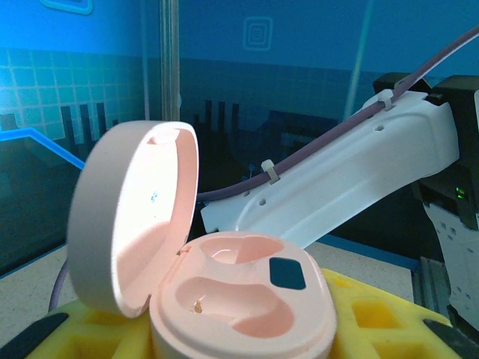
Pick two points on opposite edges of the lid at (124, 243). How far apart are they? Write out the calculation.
True span ≈ 3.7 cm
Endpoints: (111, 312), (149, 121)
Span in the image = √((149 - 111)² + (312 - 121)²) = 195 px
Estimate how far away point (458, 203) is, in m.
0.230
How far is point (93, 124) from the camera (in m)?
0.677
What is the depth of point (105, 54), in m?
0.662
